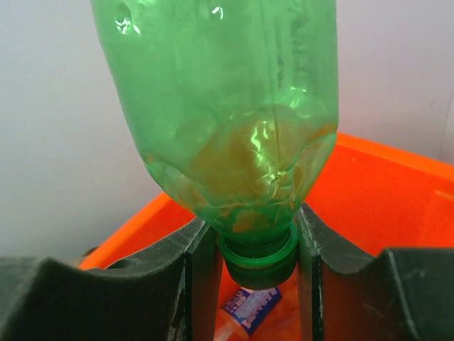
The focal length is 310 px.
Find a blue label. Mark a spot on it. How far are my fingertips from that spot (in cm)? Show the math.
Where the fingertips would meet: pixel (261, 207), depth ≈ 14.9 cm
Blue label: pixel (252, 303), depth ≈ 42.7 cm
Ahead = object depth - fingertip depth = 42.7 - 14.9 = 27.8 cm
Right of the fingertips ≈ -2.4 cm
Down from the fingertips ≈ 16.8 cm
Straight-line distance = √(ahead² + right² + down²) = √(27.8² + (-2.4)² + 16.8²) = 32.6 cm
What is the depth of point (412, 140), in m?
0.554
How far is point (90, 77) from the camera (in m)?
0.391
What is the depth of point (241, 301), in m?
0.429
